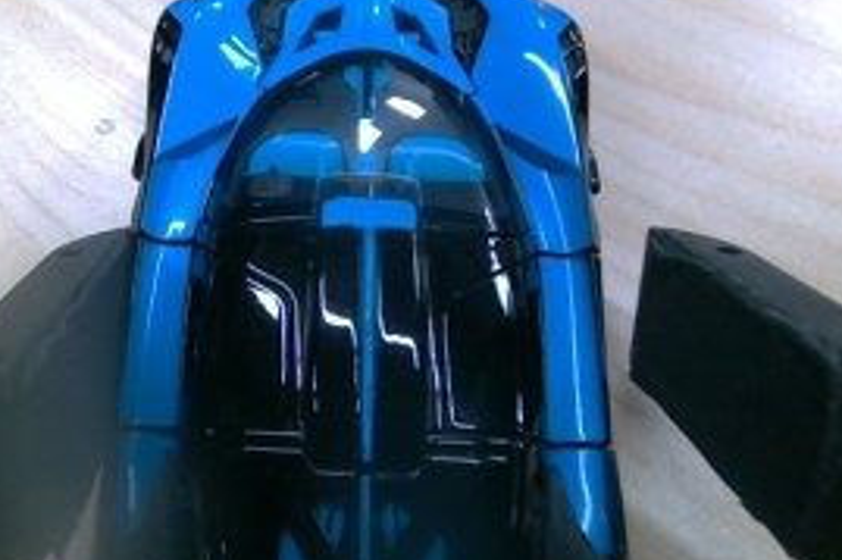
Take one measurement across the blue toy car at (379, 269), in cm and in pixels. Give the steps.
Physical span ≈ 5.3 cm
Edge pixels: (139, 269), (596, 269)
Span in the image = 596 - 139 = 457 px
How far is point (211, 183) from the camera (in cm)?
8.2
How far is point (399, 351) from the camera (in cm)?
7.1
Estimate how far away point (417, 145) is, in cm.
8.3
